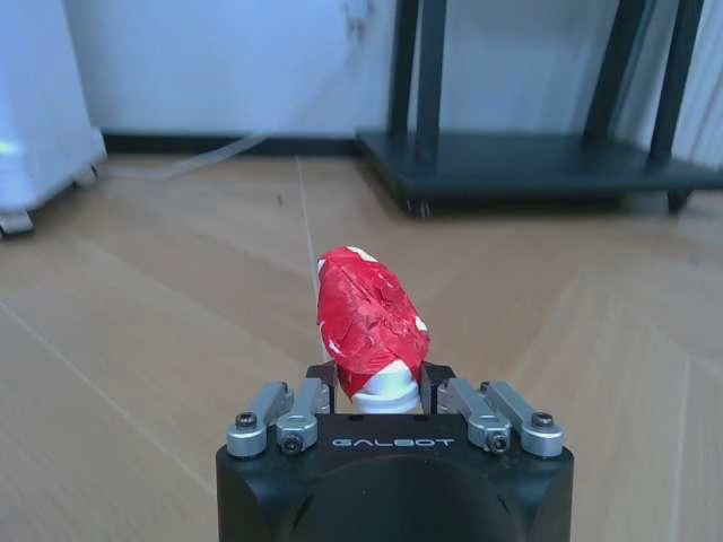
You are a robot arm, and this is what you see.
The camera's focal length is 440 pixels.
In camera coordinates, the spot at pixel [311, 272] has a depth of 61 cm.
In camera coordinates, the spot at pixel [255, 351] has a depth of 46 cm.
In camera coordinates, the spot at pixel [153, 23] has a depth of 95 cm.
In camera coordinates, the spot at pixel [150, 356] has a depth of 45 cm.
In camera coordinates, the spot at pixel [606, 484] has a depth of 35 cm.
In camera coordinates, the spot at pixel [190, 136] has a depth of 107 cm.
